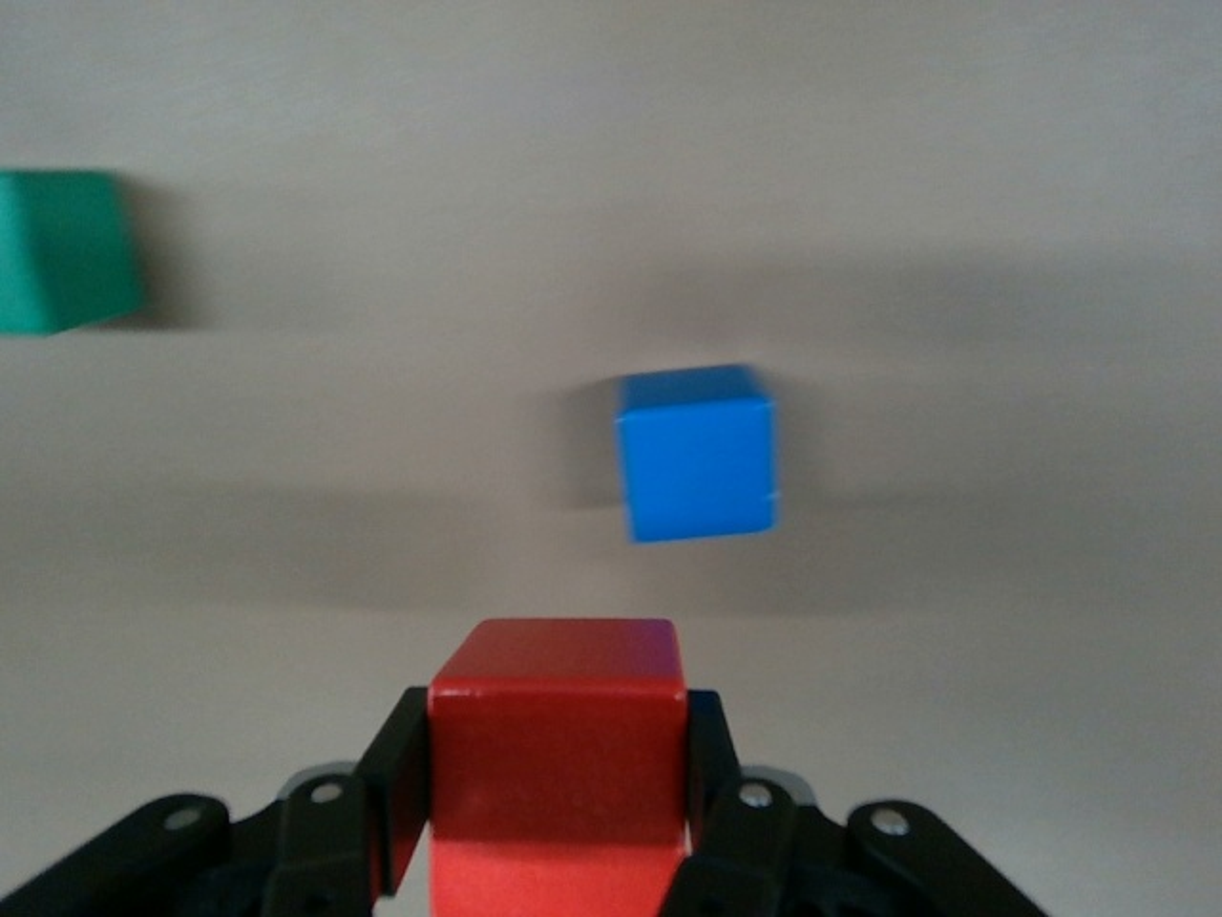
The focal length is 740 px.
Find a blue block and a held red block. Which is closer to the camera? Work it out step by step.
Blue block: at (695, 451), depth ≈ 24.6 cm
Held red block: at (558, 755), depth ≈ 14.2 cm
Comparison: 14.2 < 24.6
Answer: held red block
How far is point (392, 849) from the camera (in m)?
0.123
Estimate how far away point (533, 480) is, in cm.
30.2
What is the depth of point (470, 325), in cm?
28.0
